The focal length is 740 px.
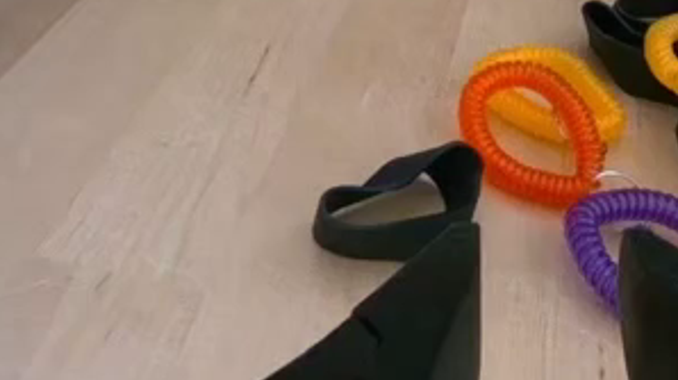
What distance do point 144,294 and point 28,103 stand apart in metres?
0.103

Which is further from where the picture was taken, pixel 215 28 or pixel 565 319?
pixel 215 28

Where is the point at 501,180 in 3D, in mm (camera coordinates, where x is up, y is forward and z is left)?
(3, 272, -61)

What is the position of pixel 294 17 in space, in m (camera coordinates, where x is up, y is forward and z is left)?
(0.081, 0.346, 0.020)

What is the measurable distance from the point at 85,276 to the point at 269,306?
0.057 meters

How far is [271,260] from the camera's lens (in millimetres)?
255

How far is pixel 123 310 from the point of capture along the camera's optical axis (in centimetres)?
24.2

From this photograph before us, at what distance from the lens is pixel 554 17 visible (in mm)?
359

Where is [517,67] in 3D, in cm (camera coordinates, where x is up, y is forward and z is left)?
(4.9, 28.4, -7.1)

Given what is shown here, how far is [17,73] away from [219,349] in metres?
0.153

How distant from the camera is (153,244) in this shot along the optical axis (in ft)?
0.847

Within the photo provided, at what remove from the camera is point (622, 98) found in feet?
1.041

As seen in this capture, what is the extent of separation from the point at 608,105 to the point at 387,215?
0.348 ft

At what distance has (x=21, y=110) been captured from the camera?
299 mm

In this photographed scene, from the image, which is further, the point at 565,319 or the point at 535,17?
the point at 535,17

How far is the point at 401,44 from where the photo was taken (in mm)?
337

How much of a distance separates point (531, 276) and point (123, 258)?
0.134 m

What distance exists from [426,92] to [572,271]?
0.105 meters

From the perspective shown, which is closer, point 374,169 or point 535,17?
point 374,169

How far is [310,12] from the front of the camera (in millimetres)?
350

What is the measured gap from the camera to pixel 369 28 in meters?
0.344
